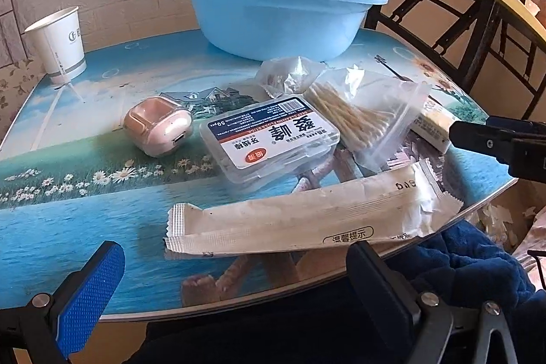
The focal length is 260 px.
(1) Which side of the white paper cup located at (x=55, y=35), left or right from the camera's view, can a gripper come in from sideways with no risk of bumping the long white packet located at (x=402, y=203)?
Solution: Left
(2) Suppose a person claims the long white packet located at (x=402, y=203) is closer to the lens than the white paper cup. Is that person right or wrong?
Solution: Right
(3) If the camera were focused on the white paper cup, would switching to the long white packet located at (x=402, y=203) mean focusing farther away?
Solution: No
(4) Asked which side of the long white packet located at (x=402, y=203) the white paper cup is on, which answer would be the truth, left or right?
Solution: Left
(5) Would a gripper starting at the right edge of the image have less or more risk of hitting the pink case located at (x=158, y=124) than one at the left edge?
Solution: Less
